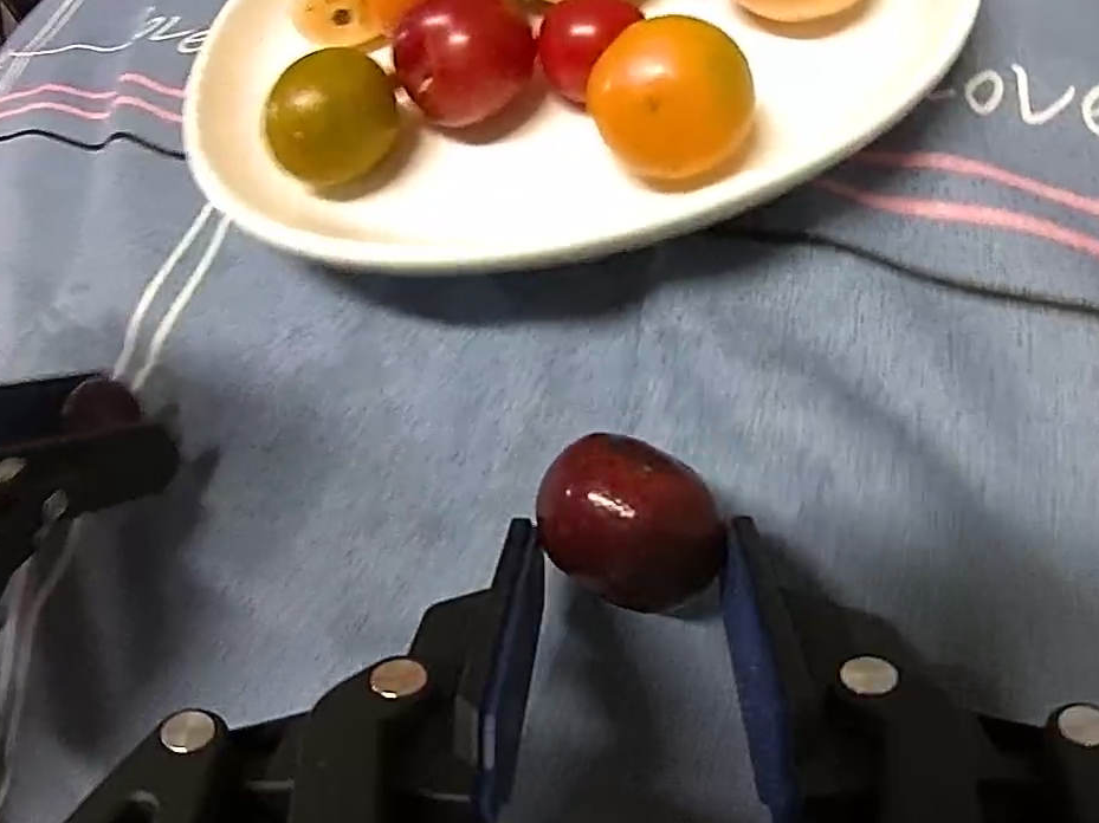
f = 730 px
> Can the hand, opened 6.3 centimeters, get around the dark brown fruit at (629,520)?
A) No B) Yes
B
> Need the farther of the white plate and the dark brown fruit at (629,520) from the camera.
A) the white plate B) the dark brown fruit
A
